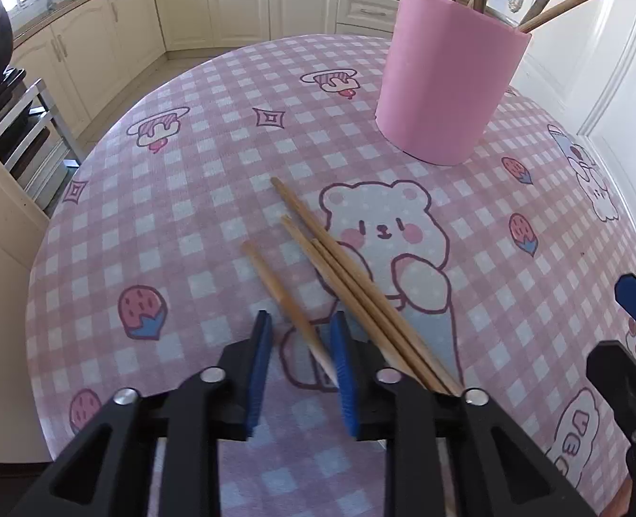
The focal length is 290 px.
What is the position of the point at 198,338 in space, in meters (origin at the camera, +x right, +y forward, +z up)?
(-0.052, 0.118, -0.036)

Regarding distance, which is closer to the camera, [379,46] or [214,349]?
[214,349]

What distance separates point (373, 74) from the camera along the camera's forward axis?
0.230 m

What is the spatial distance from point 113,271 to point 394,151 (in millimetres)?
186

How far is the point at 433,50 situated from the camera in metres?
0.115

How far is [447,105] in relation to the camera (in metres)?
0.139

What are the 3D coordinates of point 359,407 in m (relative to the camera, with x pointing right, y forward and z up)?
(0.011, 0.070, -0.039)

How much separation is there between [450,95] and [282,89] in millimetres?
135

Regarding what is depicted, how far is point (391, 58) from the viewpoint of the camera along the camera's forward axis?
14.4cm

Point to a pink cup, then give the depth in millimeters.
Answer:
(447, 79), 126 millimeters

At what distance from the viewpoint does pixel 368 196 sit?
16.1 cm

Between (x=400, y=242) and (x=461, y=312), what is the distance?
0.049 metres

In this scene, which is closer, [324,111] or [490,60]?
[490,60]

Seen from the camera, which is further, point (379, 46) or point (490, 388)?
point (379, 46)

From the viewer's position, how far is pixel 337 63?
23.5 cm

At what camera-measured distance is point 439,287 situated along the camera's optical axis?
5.46 inches

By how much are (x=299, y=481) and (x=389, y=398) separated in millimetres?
63

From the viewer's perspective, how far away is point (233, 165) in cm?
16.5
